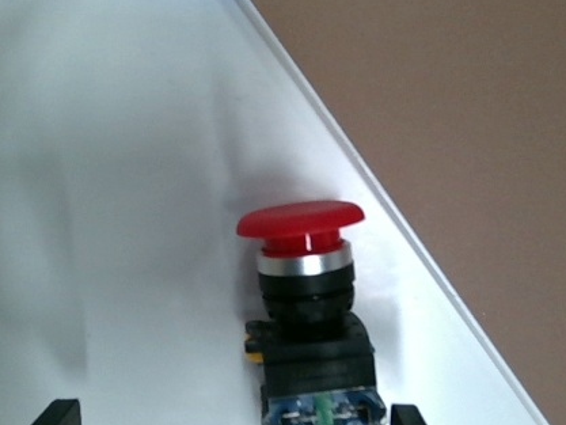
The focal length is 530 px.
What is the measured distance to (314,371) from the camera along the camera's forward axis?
0.181m

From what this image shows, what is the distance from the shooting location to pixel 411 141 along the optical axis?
0.665 feet

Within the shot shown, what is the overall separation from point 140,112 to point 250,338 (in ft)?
0.304

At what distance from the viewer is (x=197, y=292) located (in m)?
0.201

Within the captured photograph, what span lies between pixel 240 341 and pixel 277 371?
0.029 m

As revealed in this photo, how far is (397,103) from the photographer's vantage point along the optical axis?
7.96 inches

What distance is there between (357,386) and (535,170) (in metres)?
0.106

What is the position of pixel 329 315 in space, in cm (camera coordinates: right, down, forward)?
(1.6, 3.7, 18.8)

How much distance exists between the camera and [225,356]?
20.6cm

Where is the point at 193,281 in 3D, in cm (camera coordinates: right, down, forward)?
(-3.4, 2.7, 20.1)

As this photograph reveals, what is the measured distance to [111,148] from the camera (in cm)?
19.3

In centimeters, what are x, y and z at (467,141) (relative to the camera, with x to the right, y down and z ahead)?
(7.0, -2.7, 20.2)

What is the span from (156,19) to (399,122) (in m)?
0.099

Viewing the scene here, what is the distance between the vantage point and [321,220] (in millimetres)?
181

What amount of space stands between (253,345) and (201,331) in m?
0.025

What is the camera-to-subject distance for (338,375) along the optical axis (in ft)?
0.594

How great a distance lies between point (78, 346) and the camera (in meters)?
0.197
